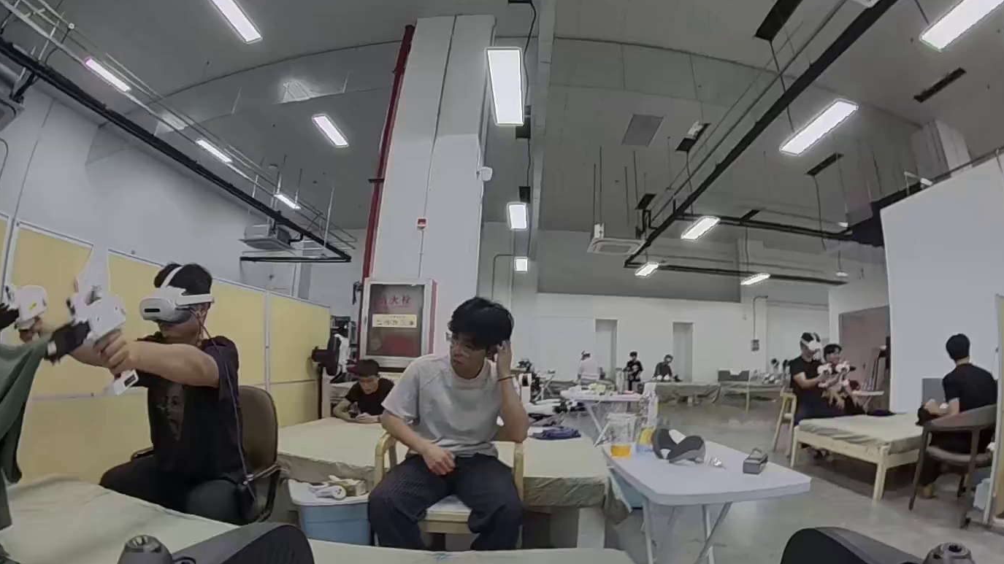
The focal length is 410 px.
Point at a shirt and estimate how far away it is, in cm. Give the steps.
Position in the image: (451, 411)
Endpoints: (388, 396), (500, 409)
Apparent size = √((500 - 388)² + (409 - 396)²) = 113 px
Real size ≈ 44.6 cm
Distance from the camera = focal length × real size / apparent size = 410 × 44.6 / 113 = 161.8 cm
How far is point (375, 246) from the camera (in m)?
4.035
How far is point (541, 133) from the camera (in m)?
5.845
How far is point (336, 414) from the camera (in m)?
3.043
